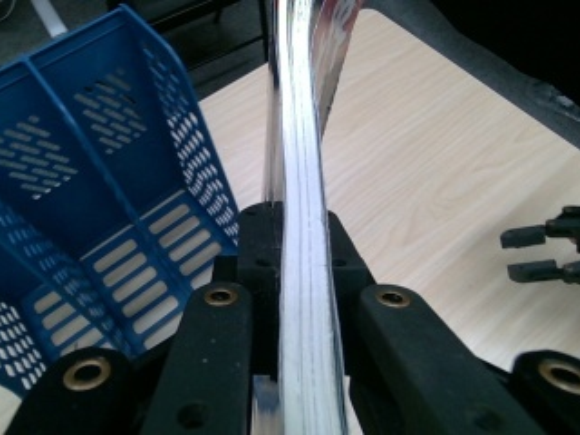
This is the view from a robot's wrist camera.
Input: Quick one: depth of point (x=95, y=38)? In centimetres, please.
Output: I'd say 29.3 cm.
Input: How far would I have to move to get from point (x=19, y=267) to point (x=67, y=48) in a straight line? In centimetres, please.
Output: Somewhere around 26.2 cm.
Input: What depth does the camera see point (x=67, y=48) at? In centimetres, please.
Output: Close to 28.4 cm.
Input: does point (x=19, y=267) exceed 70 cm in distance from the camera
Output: no
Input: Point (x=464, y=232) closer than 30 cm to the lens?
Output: no
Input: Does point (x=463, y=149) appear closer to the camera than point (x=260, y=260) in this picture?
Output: no
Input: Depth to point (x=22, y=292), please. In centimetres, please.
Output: The camera is 44.2 cm from point (x=22, y=292).
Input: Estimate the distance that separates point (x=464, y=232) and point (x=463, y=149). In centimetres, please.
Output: 13.2 cm or so.
